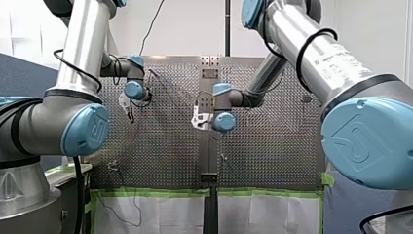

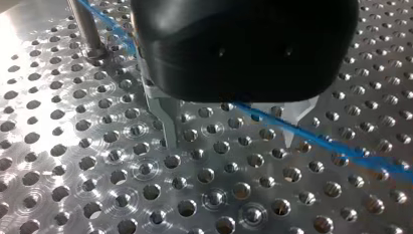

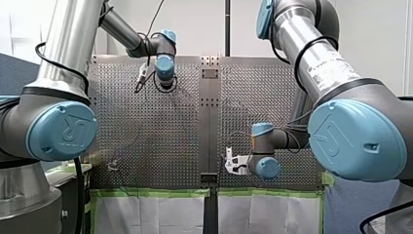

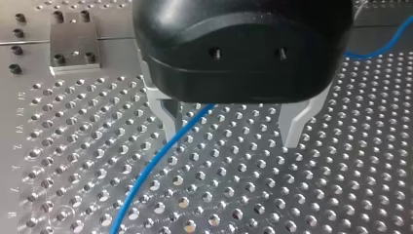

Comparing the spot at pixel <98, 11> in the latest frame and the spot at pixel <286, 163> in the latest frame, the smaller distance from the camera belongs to the spot at pixel <286, 163> in the latest frame.
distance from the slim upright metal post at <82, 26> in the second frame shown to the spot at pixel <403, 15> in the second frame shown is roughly 26 centimetres
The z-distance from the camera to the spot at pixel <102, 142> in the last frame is 26 centimetres.
